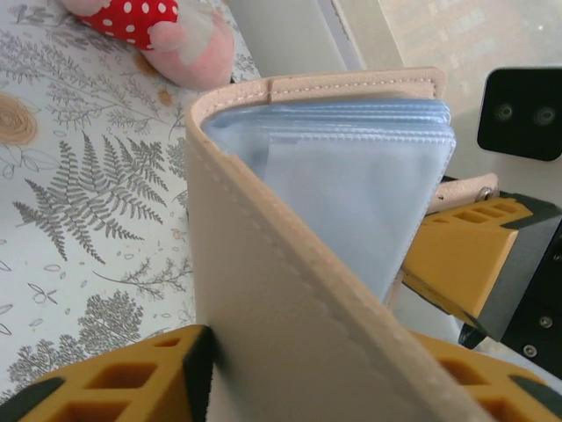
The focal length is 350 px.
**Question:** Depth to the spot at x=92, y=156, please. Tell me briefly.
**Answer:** The spot at x=92, y=156 has a depth from the camera of 28.4 cm.

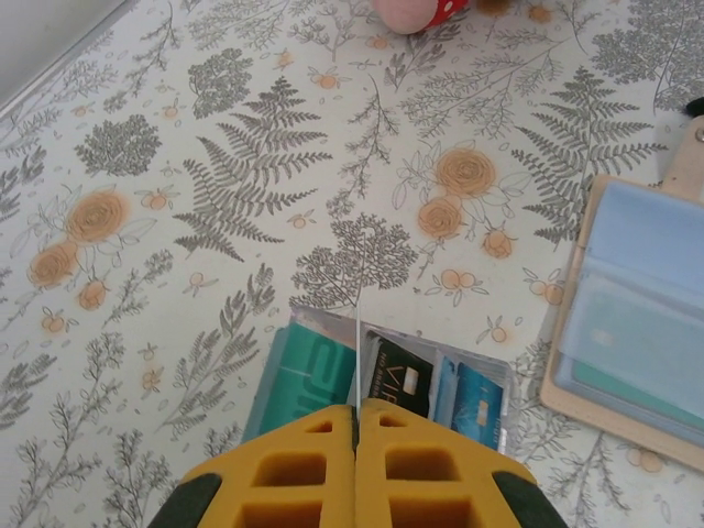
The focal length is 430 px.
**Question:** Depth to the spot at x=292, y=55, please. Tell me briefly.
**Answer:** The spot at x=292, y=55 has a depth from the camera of 34.8 cm.

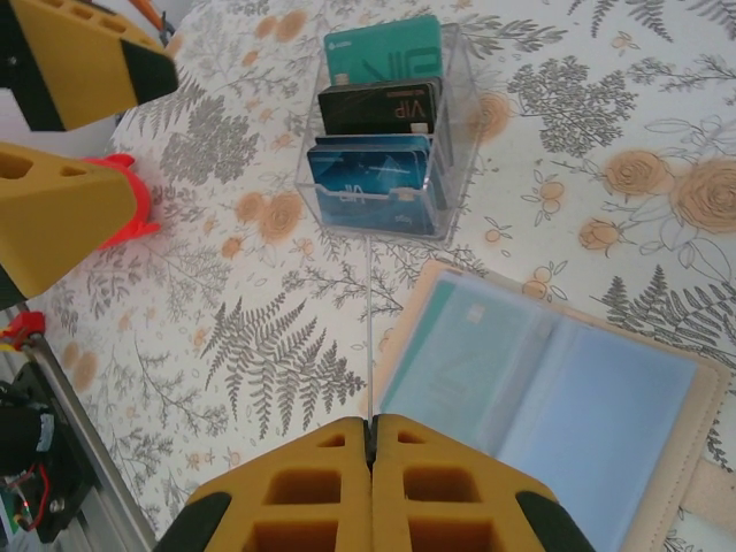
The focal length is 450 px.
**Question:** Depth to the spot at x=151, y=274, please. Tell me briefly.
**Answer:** The spot at x=151, y=274 has a depth from the camera of 44.6 cm.

